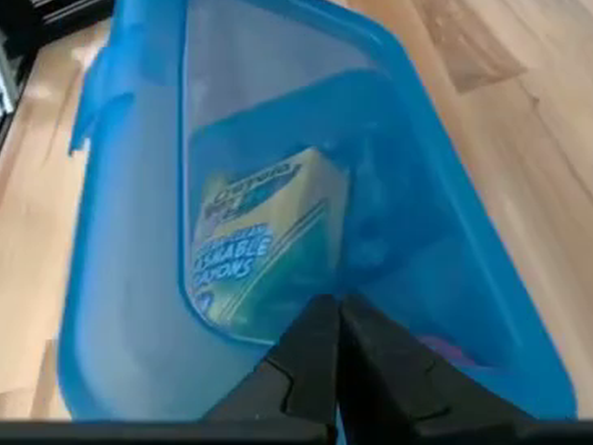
Q1. How far away from the viewer does the surface at (434,168) sit (cm)? Leave out the unit.
A1. 23.6

Q2. Depth reading at the surface at (465,414) (cm)? Leave out the unit.
A2. 6.0

Q3. What's the spatial distance between the surface at (486,135) and the surface at (5,116) (cm)? Leave out the unit.
A3. 44.3

Q4. how about the surface at (486,135), is it farther than 15 centimetres from the camera
Return a boolean.
A4. True

